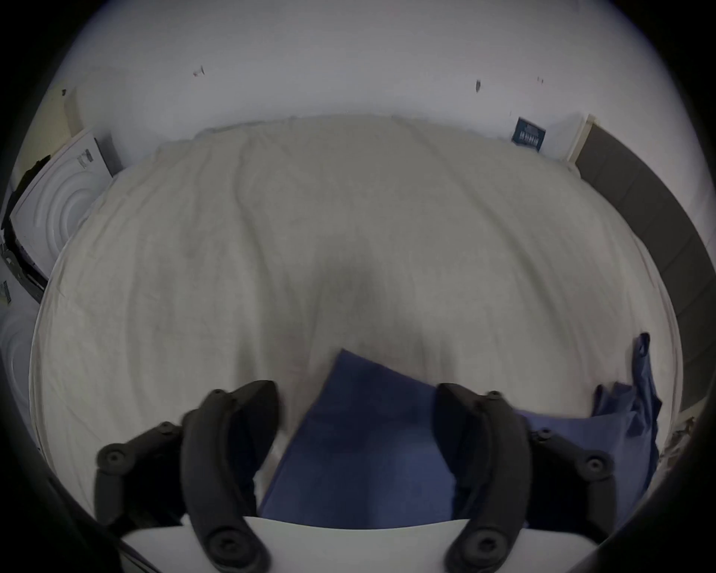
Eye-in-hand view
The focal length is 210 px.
Q: whether pixel (237, 370) is farther from the viewer than pixel (429, 180)
(yes/no)
A: no
Q: Let me know the depth of pixel (212, 164).
A: about 27.7 centimetres
Q: depth from camera for pixel (413, 302)
A: about 14.7 centimetres
Q: Who's farther from the camera here, pixel (411, 263) or pixel (523, 163)?
A: pixel (523, 163)
Q: Estimate how far pixel (411, 263) lies from pixel (491, 121) in the physical scene.
A: about 86.9 centimetres
Q: What's the spatial distance between pixel (237, 370) and pixel (212, 164)?
A: about 36.5 centimetres
Q: How far is pixel (491, 121) from where the picture was taken?
A: about 54.6 centimetres
